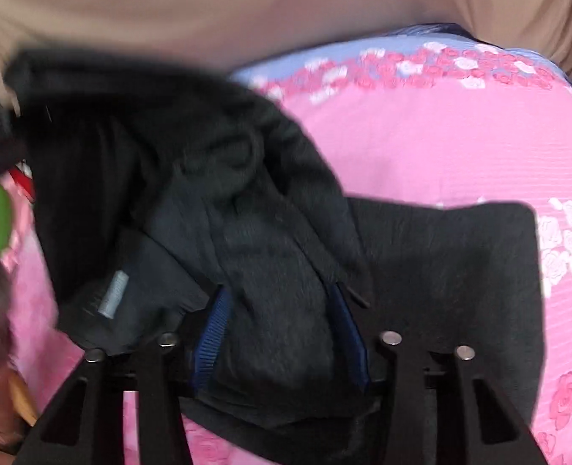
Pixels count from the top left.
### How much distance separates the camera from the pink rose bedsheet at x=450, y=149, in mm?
About 174 mm

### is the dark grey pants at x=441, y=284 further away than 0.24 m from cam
No

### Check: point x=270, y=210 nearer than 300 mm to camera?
Yes

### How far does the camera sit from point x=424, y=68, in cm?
About 25.0 cm

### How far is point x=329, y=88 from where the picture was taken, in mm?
About 288 mm

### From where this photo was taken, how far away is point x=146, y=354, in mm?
About 66 mm

